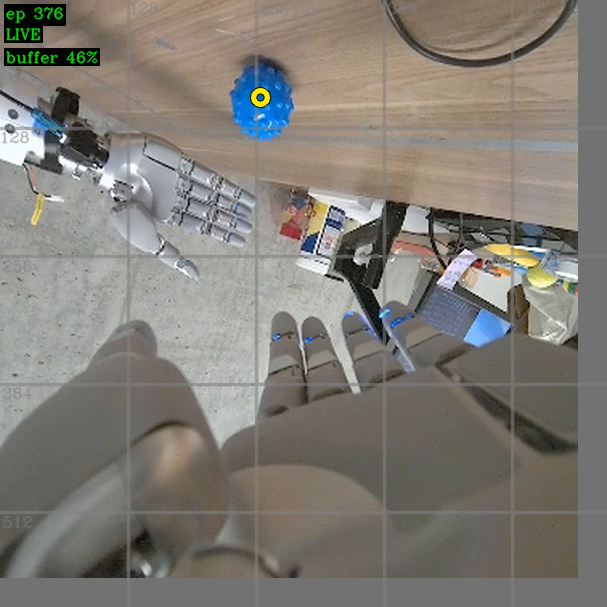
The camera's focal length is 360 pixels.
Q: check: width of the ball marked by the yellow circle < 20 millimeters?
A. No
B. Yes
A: A
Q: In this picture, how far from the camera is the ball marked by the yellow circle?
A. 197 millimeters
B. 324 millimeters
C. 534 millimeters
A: B
